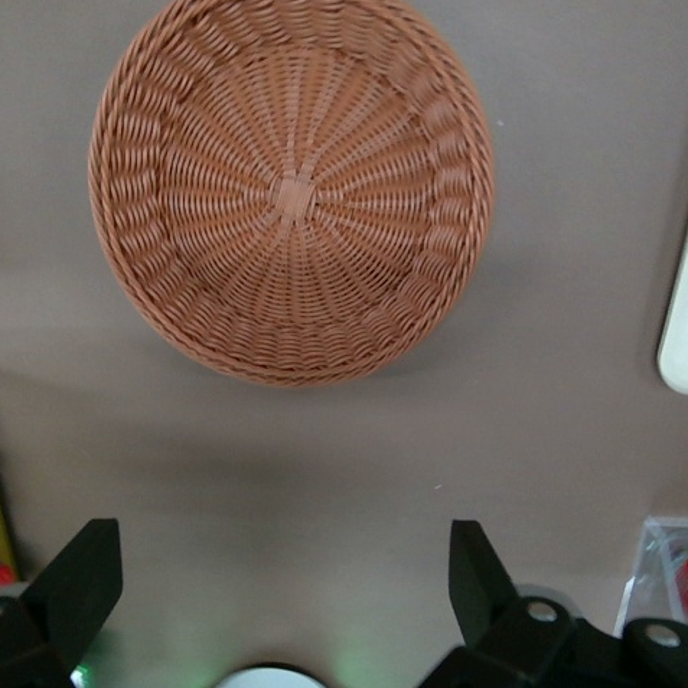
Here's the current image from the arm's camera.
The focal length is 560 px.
To be level with the basket @ (293, 192), the gripper must still advance 31 centimeters.
To bring the jaws onto the basket @ (293, 192) vertically in the wrist view, the gripper should travel 13 centimeters up.
